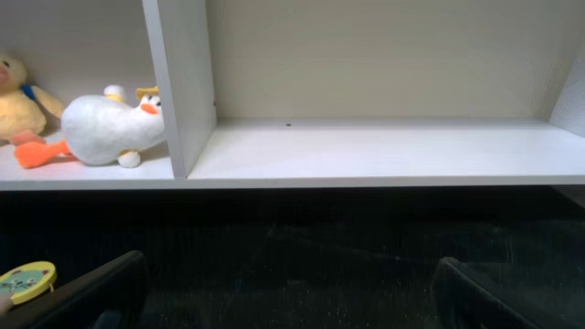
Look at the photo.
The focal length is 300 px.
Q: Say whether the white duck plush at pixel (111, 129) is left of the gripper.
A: Yes.
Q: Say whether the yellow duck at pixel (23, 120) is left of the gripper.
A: Yes.
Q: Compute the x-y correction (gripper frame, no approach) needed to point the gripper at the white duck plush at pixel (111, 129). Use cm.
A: The in-plane displacement from the gripper axis to the white duck plush at pixel (111, 129) amounts to 19.2 cm to the left and 3.8 cm down.
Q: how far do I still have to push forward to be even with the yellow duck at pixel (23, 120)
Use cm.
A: Moving straight along its axis, the tool tip reaches the level of the yellow duck at pixel (23, 120) after 27.8 cm.
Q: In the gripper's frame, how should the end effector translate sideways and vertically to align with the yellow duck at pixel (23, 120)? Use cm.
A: The sideways and vertical offset from the gripper's axis to the yellow duck at pixel (23, 120) is 34.3 cm to the left and 5.1 cm down.
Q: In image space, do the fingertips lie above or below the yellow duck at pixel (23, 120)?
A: In the shot, the fingertips are below the yellow duck at pixel (23, 120).
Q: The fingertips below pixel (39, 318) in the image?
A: No.
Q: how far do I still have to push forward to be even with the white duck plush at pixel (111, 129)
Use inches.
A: Along where the gripper points, the separation between its tips and the white duck plush at pixel (111, 129) is 8.5 in.
